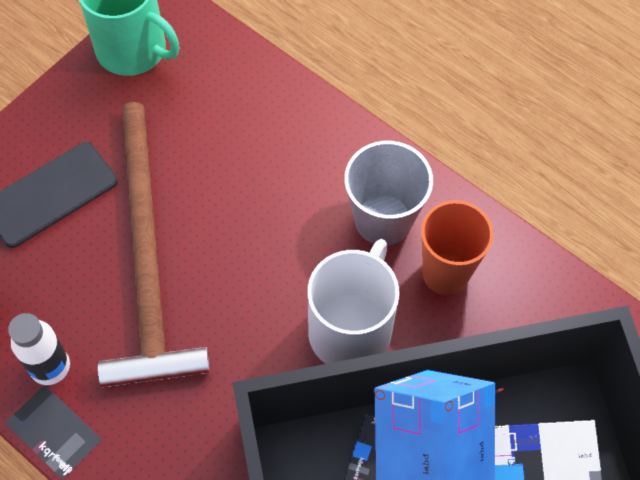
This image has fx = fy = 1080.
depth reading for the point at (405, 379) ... 89.5 centimetres
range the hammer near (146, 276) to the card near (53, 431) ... 18.3 centimetres
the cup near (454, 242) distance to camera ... 114.8 centimetres
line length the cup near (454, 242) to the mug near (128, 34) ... 43.1 centimetres
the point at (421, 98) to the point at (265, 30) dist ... 36.5 centimetres
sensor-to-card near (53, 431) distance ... 108.4 centimetres
